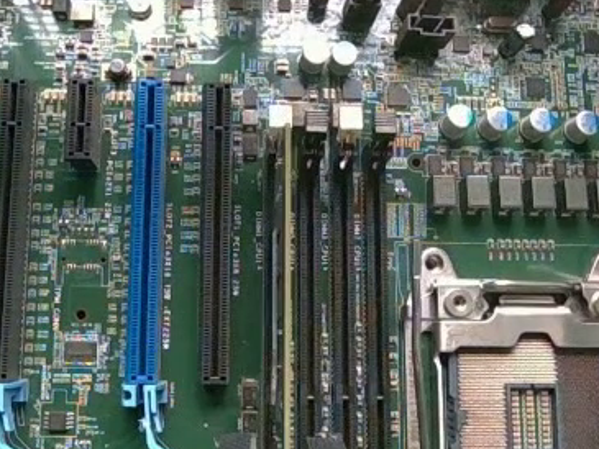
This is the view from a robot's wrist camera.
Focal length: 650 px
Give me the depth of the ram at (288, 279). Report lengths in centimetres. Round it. I'd say 19 cm.
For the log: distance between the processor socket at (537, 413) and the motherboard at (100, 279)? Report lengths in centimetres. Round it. Roughly 14 cm in a straight line.
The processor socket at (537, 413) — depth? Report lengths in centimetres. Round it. About 20 cm from the camera.
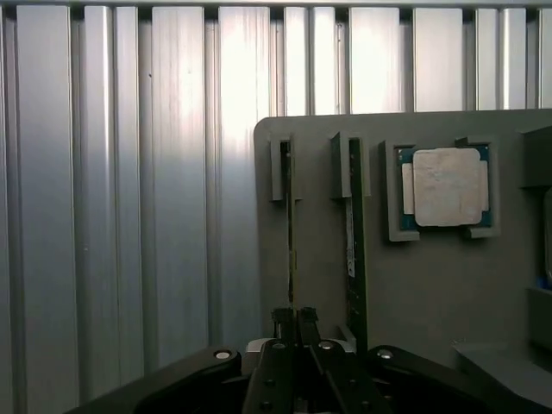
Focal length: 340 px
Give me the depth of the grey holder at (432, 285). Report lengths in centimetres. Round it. I'd say 20 cm.
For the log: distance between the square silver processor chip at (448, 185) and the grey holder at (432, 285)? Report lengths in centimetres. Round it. Roughly 6 cm in a straight line.
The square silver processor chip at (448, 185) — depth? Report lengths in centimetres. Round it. About 19 cm from the camera.
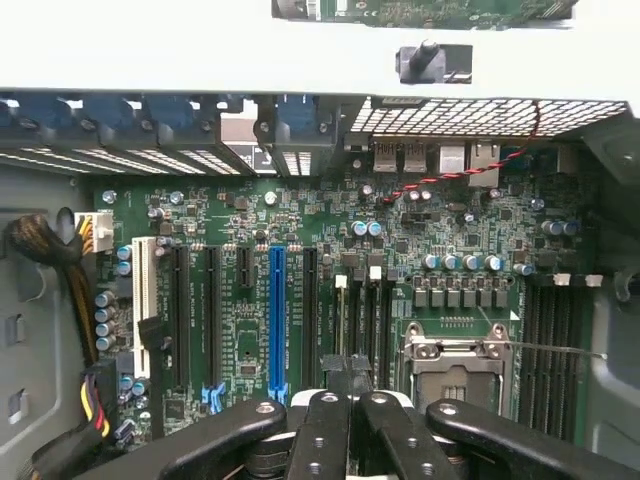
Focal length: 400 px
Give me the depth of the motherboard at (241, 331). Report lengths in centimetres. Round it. I'd say 25 cm.
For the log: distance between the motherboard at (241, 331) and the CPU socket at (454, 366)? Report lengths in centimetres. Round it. Roughly 14 cm in a straight line.
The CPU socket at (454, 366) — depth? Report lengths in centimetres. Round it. About 25 cm from the camera.
